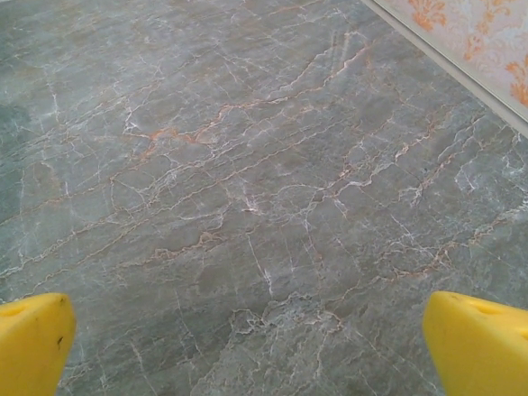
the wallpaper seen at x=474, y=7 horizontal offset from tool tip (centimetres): 20.5 right
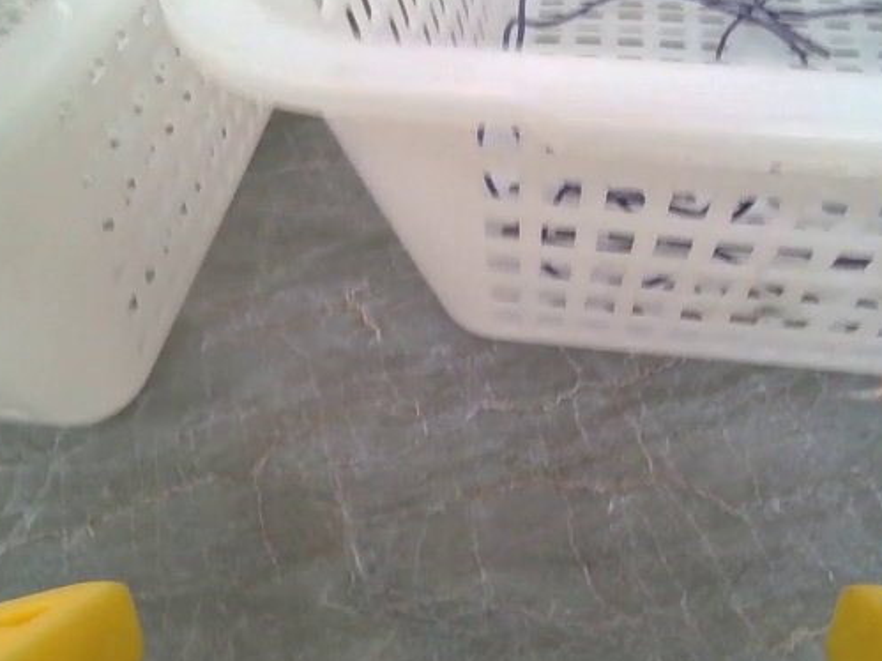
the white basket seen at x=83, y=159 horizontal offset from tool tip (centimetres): 6.8 left
